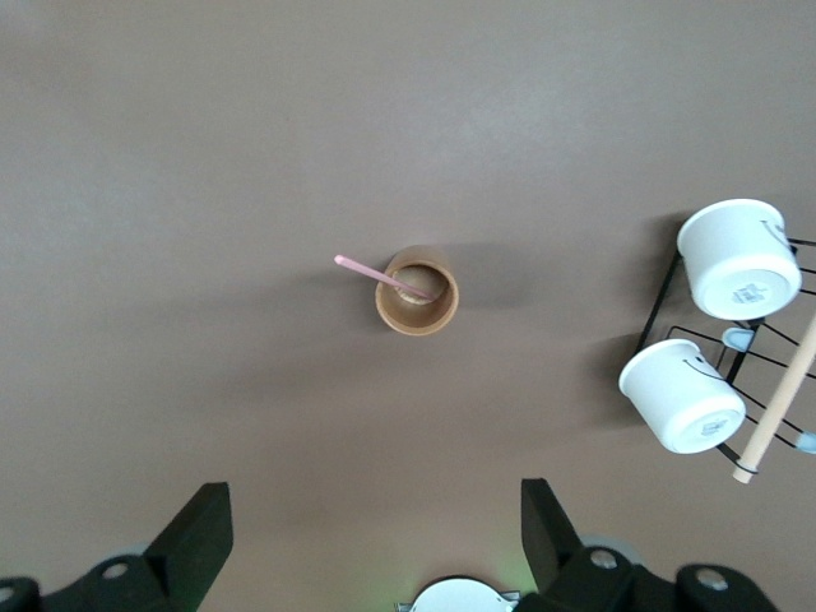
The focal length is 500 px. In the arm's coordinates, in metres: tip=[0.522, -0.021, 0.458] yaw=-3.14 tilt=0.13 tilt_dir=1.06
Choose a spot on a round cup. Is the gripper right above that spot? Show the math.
Round cup: at (681, 395)
Going straight down, the gripper lands at: (422, 274)
Gap right in the picture ≈ 0.257 m
Gap up in the picture ≈ -0.100 m
Picture right, in the arm's axes = (cos(yaw), sin(yaw)) = (cos(-3.14), sin(-3.14)) = (-1.000, -0.002)
Picture up, in the arm's axes = (-sin(yaw), cos(yaw)) = (0.002, -1.000)
Move = gap right · picture right + gap up · picture up = 0.257 · (-1.000, -0.002) + (-0.100) · (0.002, -1.000) = (-0.257, 0.099) m
New position = tip + move = (0.522, -0.021) + (-0.257, 0.099) = (0.265, 0.078) m
Length of the move = √((-0.257)² + 0.099²) = 0.275 m
Lined up (within 0.02 m)? 0.275 ≥ 0.02, so no
